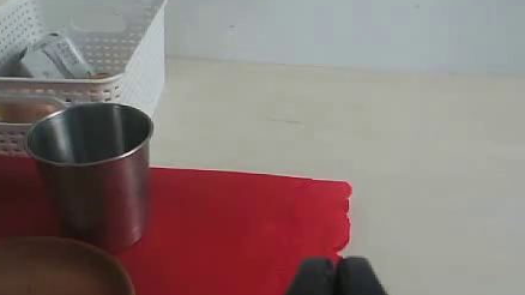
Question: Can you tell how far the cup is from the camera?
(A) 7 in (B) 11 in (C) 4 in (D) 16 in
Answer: D

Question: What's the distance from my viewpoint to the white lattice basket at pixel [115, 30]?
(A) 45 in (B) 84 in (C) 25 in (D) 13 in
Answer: C

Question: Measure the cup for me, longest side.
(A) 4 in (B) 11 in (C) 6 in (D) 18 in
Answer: A

